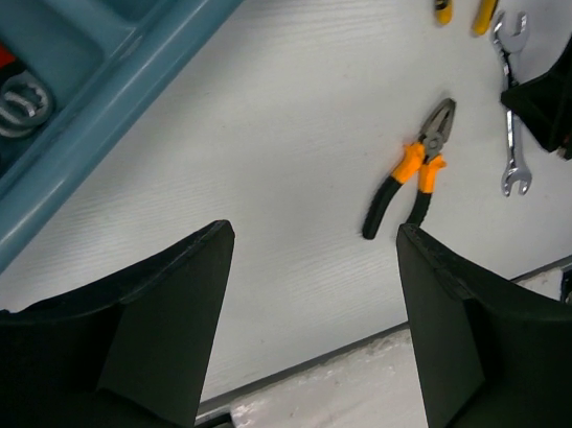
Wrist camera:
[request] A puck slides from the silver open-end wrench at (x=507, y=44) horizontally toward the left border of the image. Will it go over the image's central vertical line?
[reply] yes
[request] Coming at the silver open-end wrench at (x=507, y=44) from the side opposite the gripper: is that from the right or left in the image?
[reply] right
